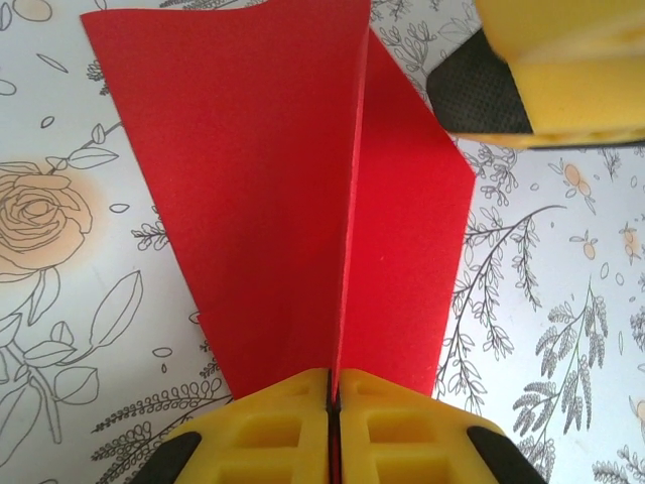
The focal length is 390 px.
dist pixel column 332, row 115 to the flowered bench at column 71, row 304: 100 millimeters
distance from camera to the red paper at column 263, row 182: 124 millimeters
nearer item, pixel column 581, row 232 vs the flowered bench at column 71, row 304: The flowered bench at column 71, row 304
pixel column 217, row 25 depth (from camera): 136 millimeters
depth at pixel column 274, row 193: 125 millimeters
